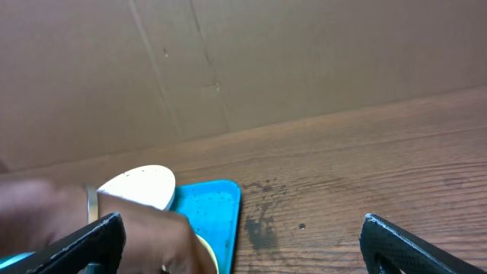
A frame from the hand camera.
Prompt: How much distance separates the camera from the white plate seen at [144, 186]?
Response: 18.6 inches

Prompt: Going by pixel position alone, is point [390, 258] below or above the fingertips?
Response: below

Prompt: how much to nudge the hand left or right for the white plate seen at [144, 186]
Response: left: 7.4 inches

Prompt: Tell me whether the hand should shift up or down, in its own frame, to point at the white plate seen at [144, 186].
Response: down

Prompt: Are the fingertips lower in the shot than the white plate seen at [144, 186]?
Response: yes

